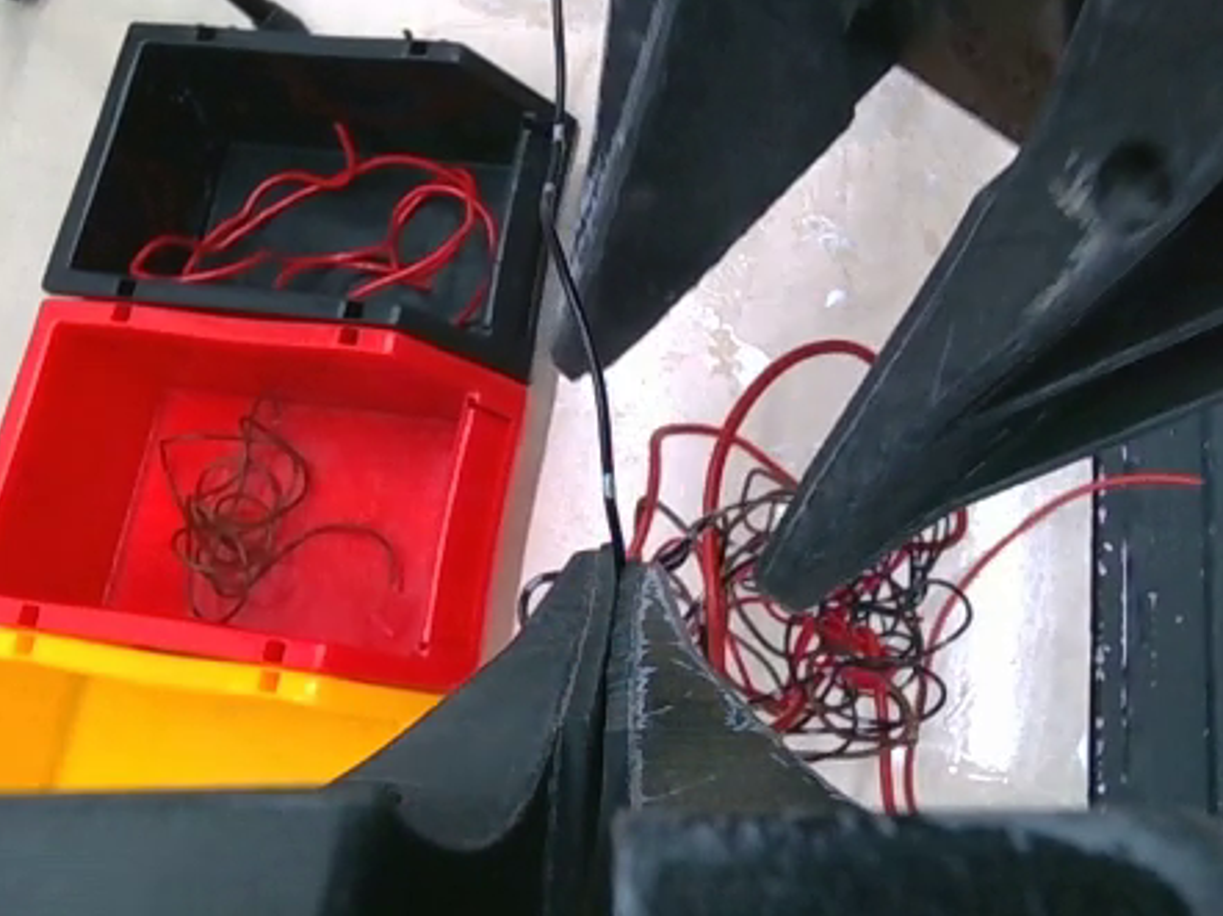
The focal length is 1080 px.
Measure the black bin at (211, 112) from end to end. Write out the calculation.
True span: about 17.5 cm
Opposite edges: (95, 139), (539, 220)
Apparent span = sqrt((539 - 95)^2 + (220 - 139)^2) = 451 px
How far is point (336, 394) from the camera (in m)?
0.44
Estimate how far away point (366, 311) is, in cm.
38.7
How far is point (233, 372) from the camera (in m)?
0.43
